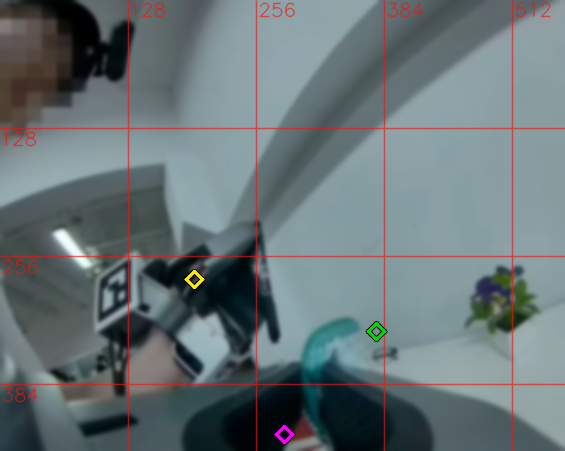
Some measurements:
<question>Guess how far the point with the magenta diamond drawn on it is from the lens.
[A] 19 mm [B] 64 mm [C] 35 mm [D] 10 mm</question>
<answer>B</answer>
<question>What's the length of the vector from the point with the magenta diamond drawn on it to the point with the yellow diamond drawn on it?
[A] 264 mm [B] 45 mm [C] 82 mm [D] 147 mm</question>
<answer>D</answer>
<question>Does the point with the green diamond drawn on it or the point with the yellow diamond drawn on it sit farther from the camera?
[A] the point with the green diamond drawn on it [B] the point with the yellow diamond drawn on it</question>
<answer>A</answer>
